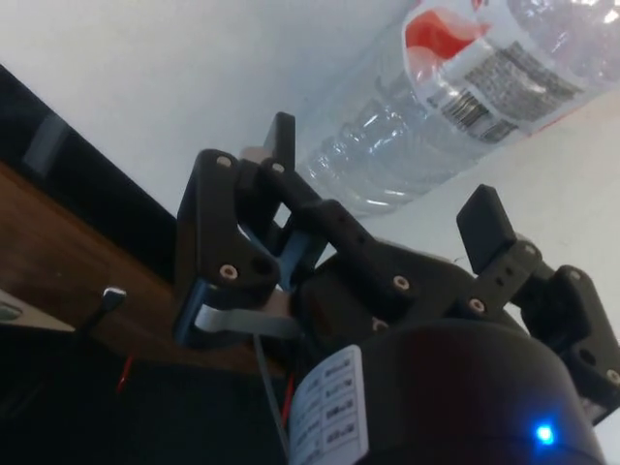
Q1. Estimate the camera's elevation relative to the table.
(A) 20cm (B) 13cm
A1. A

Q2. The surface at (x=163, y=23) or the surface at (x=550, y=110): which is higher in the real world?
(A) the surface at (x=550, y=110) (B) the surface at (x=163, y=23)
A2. A

